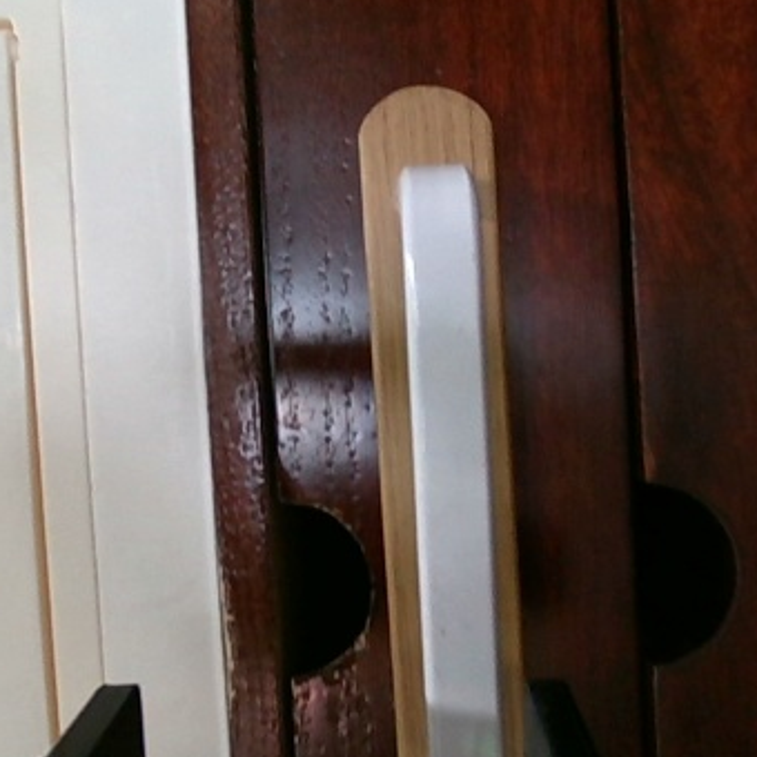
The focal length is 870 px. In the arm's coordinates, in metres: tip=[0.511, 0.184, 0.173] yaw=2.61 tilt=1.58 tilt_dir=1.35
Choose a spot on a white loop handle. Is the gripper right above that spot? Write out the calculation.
White loop handle: at (459, 515)
Going straight down, the gripper lands at: (444, 664)
Gap right in the picture: about -0.027 m
Gap up in the picture: about -0.010 m (measured in the arm's xy plane; from this camera angle, the point appears above the landing spot)
Picture right, in the arm's axes = (cos(yaw), sin(yaw)) = (cos(2.61), sin(2.61)) = (-0.862, 0.507)
Picture up, in the arm's axes = (-sin(yaw), cos(yaw)) = (-0.507, -0.862)
Move = gap right * picture right + gap up * picture up = -0.027 * (-0.862, 0.507) + (-0.010) * (-0.507, -0.862) = (0.028, -0.005) m
New position = tip + move = (0.511, 0.184) + (0.028, -0.005) = (0.539, 0.179) m
Distance to move = sqrt(0.028^2 + (-0.005)^2) = 0.028 m
Lined up (within 0.02 m)? 0.028 >= 0.02, so no
